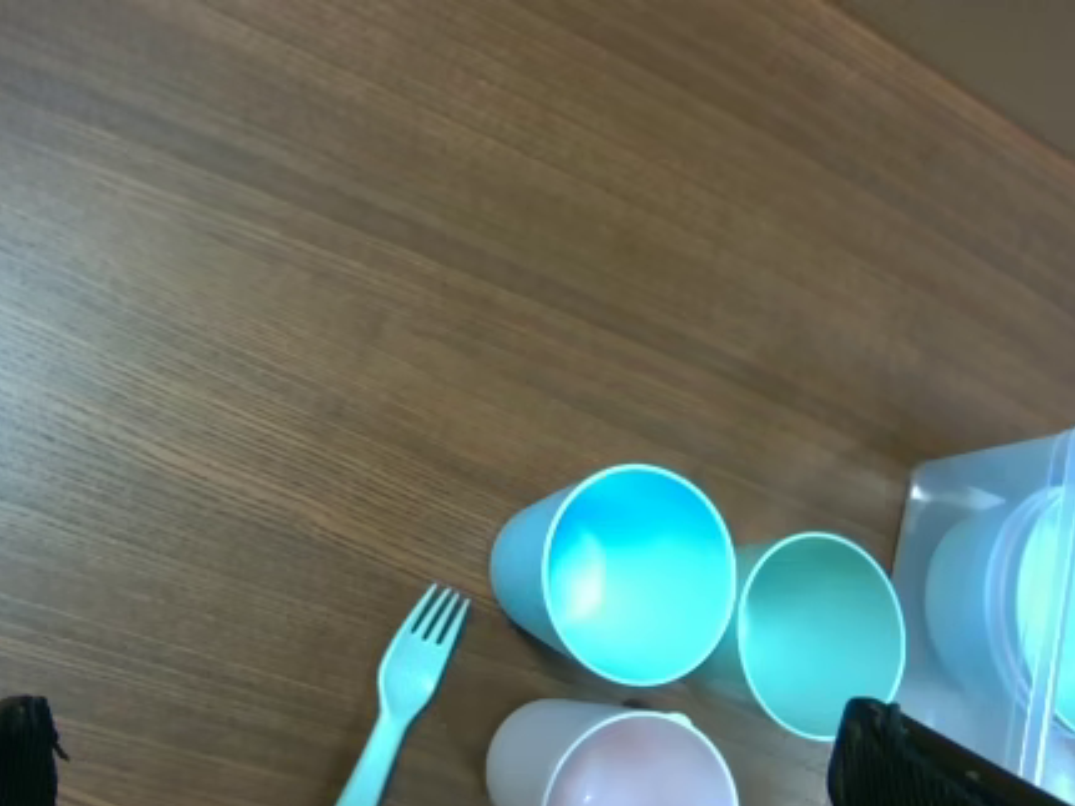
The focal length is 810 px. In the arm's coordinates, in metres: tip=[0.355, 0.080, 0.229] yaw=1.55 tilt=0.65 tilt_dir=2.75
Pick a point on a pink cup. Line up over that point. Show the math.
Pink cup: at (609, 782)
Where the gripper would land: (282, 615)
Offset right in the image ~ 0.114 m
Offset up in the image ~ -0.057 m
Image right, in the arm's axes = (cos(yaw), sin(yaw)) = (cos(1.55), sin(1.55)) = (0.021, 1.000)
Image up, in the arm's axes = (-sin(yaw), cos(yaw)) = (-1.000, 0.021)
Move = offset right * image right + offset up * image up = 0.114 * (0.021, 1.000) + (-0.057) * (-1.000, 0.021) = (0.059, 0.113) m
Target = tip + move = (0.355, 0.080) + (0.059, 0.113) = (0.414, 0.193) m
Distance to move = sqrt(0.059**2 + 0.113**2) = 0.127 m
Lined up already (within 0.02 m)? 0.127 >= 0.02, so no
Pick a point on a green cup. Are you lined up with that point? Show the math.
Green cup: at (809, 652)
Where the gripper would land: (282, 615)
Offset right in the image ~ 0.211 m
Offset up in the image ~ -0.014 m
Image right, in the arm's axes = (cos(yaw), sin(yaw)) = (cos(1.55), sin(1.55)) = (0.021, 1.000)
Image up, in the arm's axes = (-sin(yaw), cos(yaw)) = (-1.000, 0.021)
Move = offset right * image right + offset up * image up = 0.211 * (0.021, 1.000) + (-0.014) * (-1.000, 0.021) = (0.018, 0.211) m
Target = tip + move = (0.355, 0.080) + (0.018, 0.211) = (0.373, 0.291) m
Distance to move = sqrt(0.018**2 + 0.211**2) = 0.212 m
Lined up (within 0.02 m)? 0.212 >= 0.02, so no
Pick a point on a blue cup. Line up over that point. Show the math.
Blue cup: at (614, 552)
Where the gripper would land: (282, 615)
Offset right in the image ~ 0.140 m
Offset up in the image ~ 0.027 m
Image right, in the arm's axes = (cos(yaw), sin(yaw)) = (cos(1.55), sin(1.55)) = (0.021, 1.000)
Image up, in the arm's axes = (-sin(yaw), cos(yaw)) = (-1.000, 0.021)
Move = offset right * image right + offset up * image up = 0.140 * (0.021, 1.000) + 0.027 * (-1.000, 0.021) = (-0.024, 0.141) m
Target = tip + move = (0.355, 0.080) + (-0.024, 0.141) = (0.331, 0.221) m
Distance to move = sqrt((-0.024)**2 + 0.141**2) = 0.143 m
Lined up already (within 0.02 m)? 0.143 >= 0.02, so no
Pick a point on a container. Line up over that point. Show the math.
Container: at (986, 550)
Where the gripper would land: (282, 615)
Offset right in the image ~ 0.302 m
Offset up in the image ~ 0.029 m
Image right, in the arm's axes = (cos(yaw), sin(yaw)) = (cos(1.55), sin(1.55)) = (0.021, 1.000)
Image up, in the arm's axes = (-sin(yaw), cos(yaw)) = (-1.000, 0.021)
Move = offset right * image right + offset up * image up = 0.302 * (0.021, 1.000) + 0.029 * (-1.000, 0.021) = (-0.023, 0.303) m
Target = tip + move = (0.355, 0.080) + (-0.023, 0.303) = (0.332, 0.383) m
Distance to move = sqrt((-0.023)**2 + 0.303**2) = 0.304 m
Lined up already (within 0.02 m)? 0.304 >= 0.02, so no
